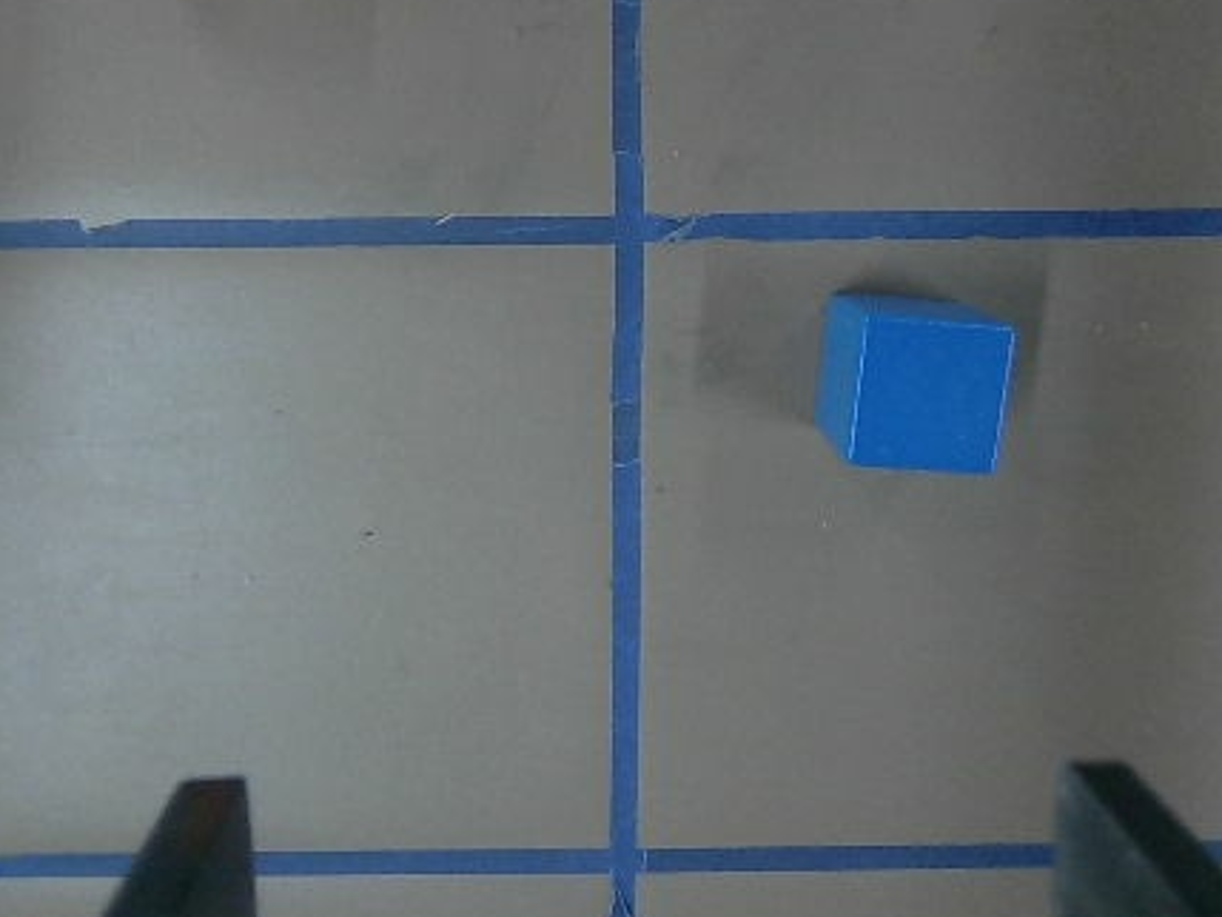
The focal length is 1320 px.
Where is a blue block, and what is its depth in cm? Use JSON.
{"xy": [918, 371], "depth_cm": 42.1}
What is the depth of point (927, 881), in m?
0.502
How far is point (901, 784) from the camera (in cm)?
49.6
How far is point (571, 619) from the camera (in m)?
0.483
